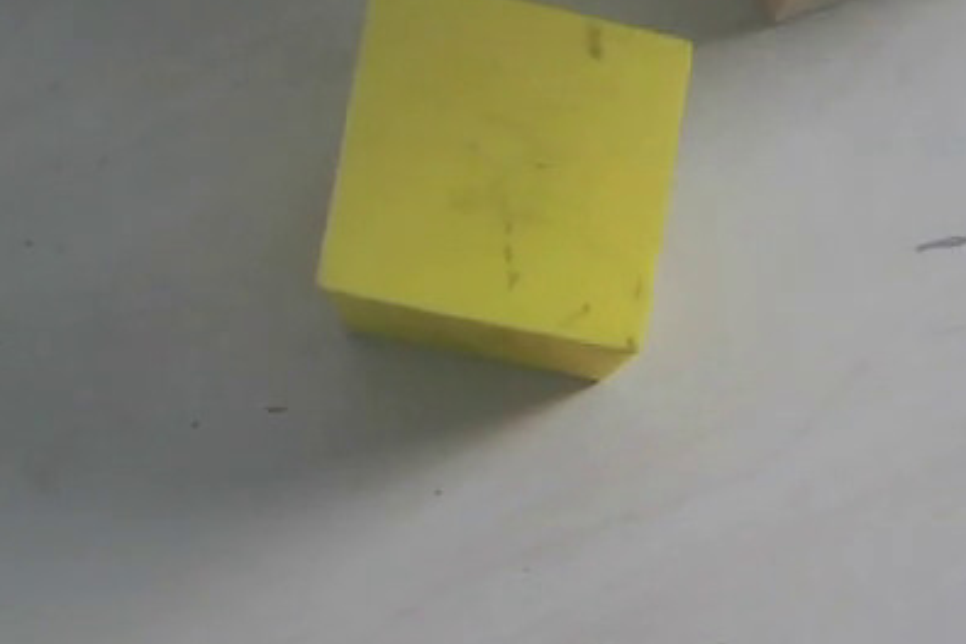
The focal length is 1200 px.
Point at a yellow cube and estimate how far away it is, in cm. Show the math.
Location: (508, 125)
Opposite edges: (346, 144), (664, 208)
Size in the image = sqrt((664 - 346)^2 + (208 - 144)^2) = 324 px
Physical size ≈ 6.0 cm
Depth = focal length * physical size / size in the image = 1200 * 6.0 / 324 = 22.2 cm
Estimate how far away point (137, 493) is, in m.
0.271
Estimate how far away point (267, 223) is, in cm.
27.7
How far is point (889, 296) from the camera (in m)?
0.297
